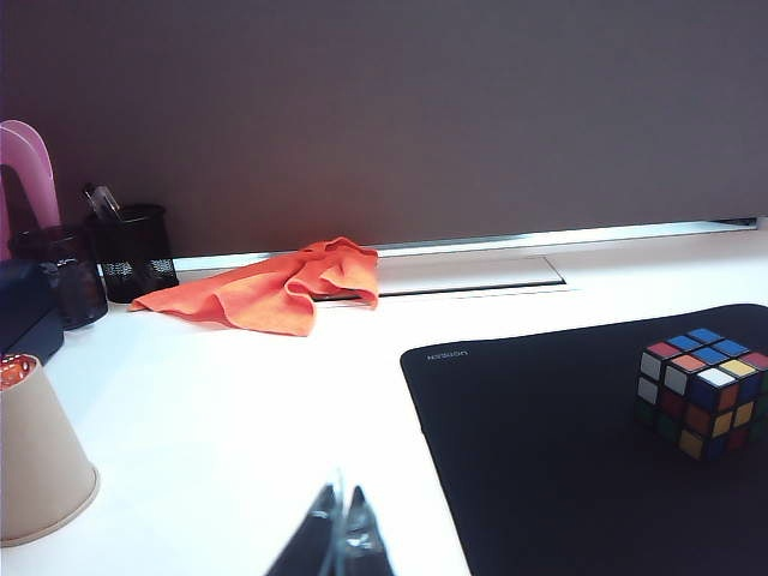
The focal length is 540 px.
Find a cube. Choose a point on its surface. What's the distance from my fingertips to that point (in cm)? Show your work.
Where the fingertips would meet: at (340, 507), depth ≈ 9.5 cm
Cube: at (702, 383), depth ≈ 32.8 cm
Forward = object depth - fingertip depth = 32.8 - 9.5 = 23.3 cm
Right of the fingertips ≈ 19.4 cm
Down from the fingertips ≈ 1.9 cm
Total distance = √(forward² + right² + down²) = √(23.3² + 19.4² + 1.9²) = 30.4 cm
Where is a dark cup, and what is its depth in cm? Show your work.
Position in the image: (60, 249)
Edge pixels: (43, 229), (79, 327)
Apparent span = √((79 - 43)² + (327 - 229)²) = 104 px
True span ≈ 10.5 cm
Distance = focal length · true span / apparent span = 540 · 10.5 / 104 = 54.5 cm
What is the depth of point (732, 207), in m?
0.720
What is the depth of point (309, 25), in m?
0.610
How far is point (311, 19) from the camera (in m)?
0.608
